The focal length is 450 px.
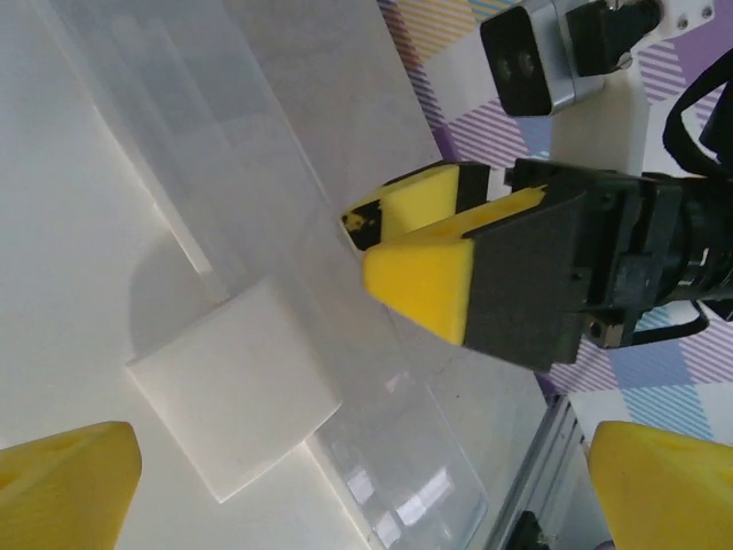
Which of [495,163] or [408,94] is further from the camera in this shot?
[495,163]

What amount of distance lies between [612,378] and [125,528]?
24.58 inches

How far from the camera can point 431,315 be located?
143 mm

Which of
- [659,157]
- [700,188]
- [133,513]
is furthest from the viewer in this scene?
[659,157]

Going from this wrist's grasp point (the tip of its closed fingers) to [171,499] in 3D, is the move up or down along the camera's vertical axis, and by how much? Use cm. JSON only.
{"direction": "down", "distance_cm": 9.3}

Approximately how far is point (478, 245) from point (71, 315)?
0.724 feet

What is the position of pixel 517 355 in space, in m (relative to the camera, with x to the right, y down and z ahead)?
(0.051, 0.026, 0.146)

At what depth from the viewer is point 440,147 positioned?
65.0 centimetres

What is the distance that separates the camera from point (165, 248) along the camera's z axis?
28.5 cm

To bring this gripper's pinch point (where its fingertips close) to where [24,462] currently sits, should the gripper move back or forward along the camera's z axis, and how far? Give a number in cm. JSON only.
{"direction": "back", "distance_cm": 2.1}

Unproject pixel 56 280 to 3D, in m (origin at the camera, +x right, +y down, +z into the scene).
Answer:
(-0.163, 0.002, 0.239)

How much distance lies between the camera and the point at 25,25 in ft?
0.846

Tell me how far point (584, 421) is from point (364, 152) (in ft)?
1.747

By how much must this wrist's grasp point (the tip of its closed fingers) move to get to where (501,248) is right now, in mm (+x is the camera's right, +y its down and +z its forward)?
(41, -44, 41)

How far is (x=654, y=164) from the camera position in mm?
510

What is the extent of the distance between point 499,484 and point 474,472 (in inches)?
2.07

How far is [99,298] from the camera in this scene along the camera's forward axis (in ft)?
0.825

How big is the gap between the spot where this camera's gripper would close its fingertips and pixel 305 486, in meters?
0.258

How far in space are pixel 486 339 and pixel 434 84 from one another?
0.561 m

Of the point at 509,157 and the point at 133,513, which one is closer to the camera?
the point at 133,513

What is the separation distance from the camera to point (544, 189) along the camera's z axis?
14.9cm

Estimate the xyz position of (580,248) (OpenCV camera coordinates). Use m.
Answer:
(0.073, -0.009, 0.148)

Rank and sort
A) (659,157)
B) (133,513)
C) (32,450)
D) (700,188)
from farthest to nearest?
(659,157), (133,513), (700,188), (32,450)

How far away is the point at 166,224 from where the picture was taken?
0.290 m

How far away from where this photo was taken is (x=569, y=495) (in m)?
0.613

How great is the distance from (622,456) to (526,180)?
0.443 feet

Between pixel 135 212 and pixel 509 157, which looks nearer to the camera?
pixel 135 212
